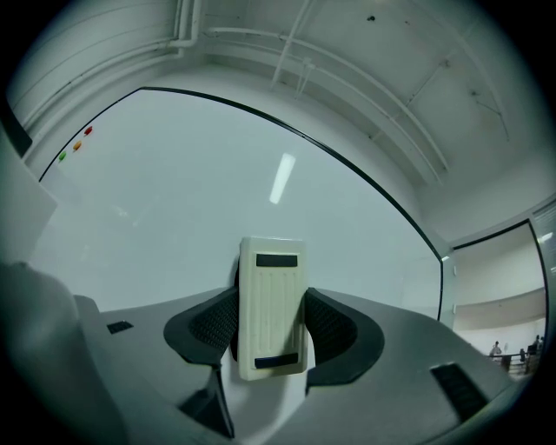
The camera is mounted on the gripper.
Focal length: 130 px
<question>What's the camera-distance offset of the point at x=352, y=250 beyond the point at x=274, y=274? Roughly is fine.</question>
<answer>6cm</answer>
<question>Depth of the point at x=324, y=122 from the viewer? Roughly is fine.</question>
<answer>108cm</answer>
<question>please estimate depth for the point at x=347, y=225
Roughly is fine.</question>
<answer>17cm</answer>
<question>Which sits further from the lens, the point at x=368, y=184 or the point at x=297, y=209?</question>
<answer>the point at x=368, y=184</answer>
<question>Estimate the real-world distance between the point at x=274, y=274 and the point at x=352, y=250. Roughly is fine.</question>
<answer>12cm</answer>
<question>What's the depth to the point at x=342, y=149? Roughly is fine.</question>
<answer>101cm</answer>
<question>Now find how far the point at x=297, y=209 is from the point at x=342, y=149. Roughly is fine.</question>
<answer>121cm</answer>
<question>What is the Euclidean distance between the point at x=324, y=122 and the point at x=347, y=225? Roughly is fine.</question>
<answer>140cm</answer>
